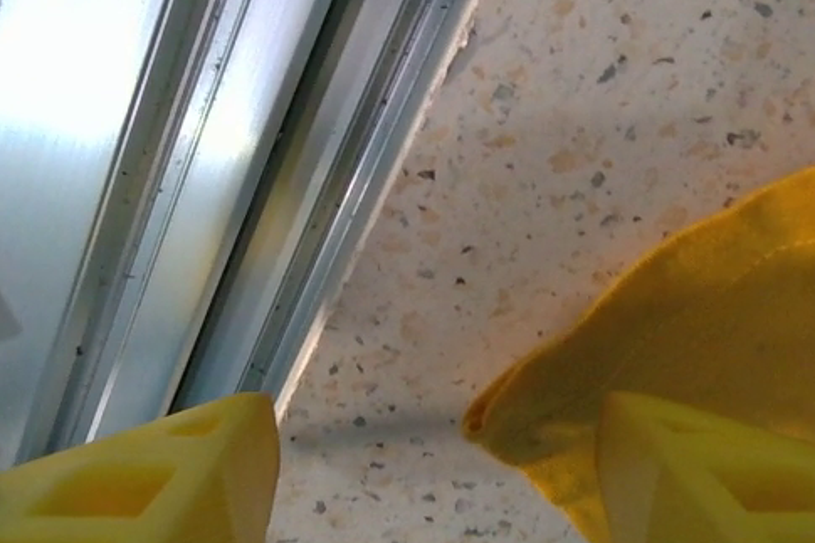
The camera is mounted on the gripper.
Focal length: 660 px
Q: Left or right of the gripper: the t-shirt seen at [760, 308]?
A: Compared with the jaws, the t-shirt seen at [760, 308] is off to the right.
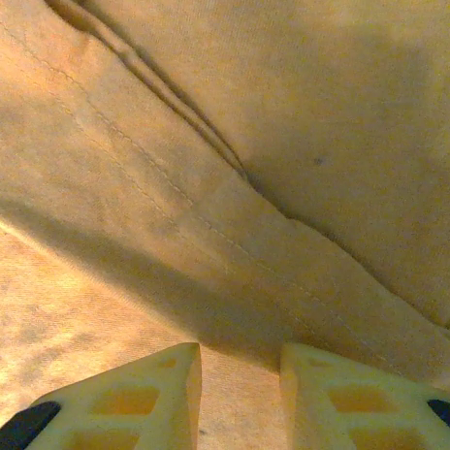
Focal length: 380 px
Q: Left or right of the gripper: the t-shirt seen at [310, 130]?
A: Compared with the jaws, the t-shirt seen at [310, 130] is off to the right.
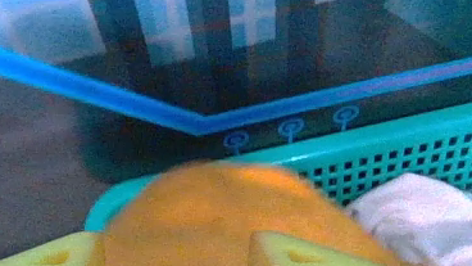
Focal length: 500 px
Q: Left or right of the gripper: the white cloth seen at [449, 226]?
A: Compared with the jaws, the white cloth seen at [449, 226] is off to the right.
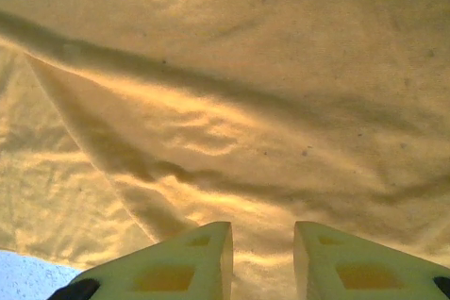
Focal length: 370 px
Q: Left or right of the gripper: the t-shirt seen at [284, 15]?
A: Compared with the jaws, the t-shirt seen at [284, 15] is off to the right.
